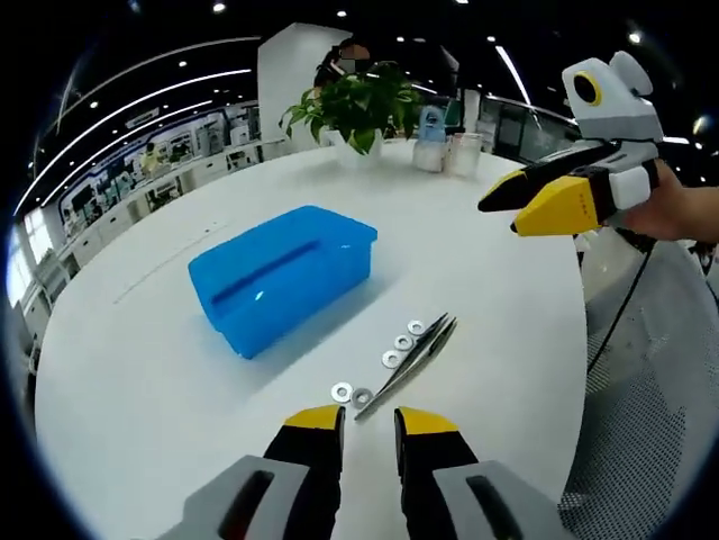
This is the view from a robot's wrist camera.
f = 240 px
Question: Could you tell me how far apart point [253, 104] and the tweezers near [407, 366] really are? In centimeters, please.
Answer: Approx. 554.9cm

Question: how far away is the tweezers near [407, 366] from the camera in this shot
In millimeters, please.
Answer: Approx. 172mm

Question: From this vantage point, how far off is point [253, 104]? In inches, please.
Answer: Approx. 129.3in

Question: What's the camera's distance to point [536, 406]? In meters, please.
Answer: Approx. 0.137m

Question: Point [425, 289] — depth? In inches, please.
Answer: Approx. 9.4in

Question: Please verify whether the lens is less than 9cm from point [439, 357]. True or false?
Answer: False

